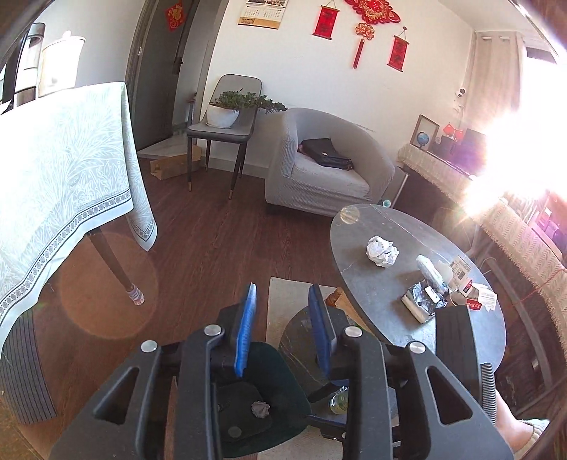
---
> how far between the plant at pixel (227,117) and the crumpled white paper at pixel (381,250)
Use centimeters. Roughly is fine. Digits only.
130
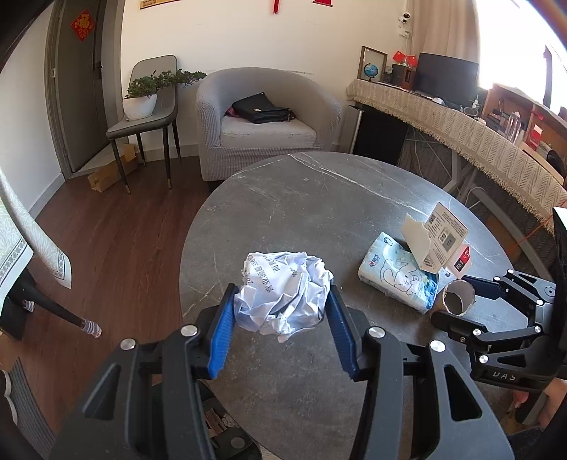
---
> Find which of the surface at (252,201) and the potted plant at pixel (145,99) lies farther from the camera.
potted plant at pixel (145,99)
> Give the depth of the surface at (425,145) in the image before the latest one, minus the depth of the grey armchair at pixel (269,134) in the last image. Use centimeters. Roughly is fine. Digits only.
54
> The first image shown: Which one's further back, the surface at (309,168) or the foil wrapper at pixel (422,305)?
surface at (309,168)
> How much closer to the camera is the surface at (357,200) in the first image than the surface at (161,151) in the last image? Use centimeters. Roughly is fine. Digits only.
19
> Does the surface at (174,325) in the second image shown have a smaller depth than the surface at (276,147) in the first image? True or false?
true
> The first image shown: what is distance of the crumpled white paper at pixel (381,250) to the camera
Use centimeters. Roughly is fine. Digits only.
31
